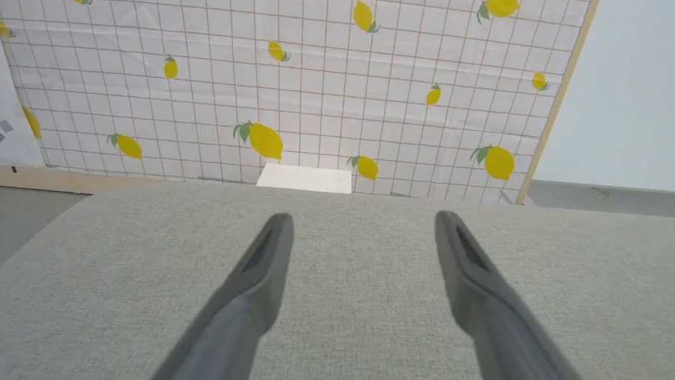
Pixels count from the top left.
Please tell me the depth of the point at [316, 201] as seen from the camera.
0.392 m
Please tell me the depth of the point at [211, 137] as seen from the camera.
0.901 m
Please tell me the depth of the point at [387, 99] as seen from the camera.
0.841 m
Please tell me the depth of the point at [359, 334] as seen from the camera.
0.237 m
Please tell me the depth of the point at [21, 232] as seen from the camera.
0.867 m
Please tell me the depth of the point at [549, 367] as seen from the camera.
0.062 m
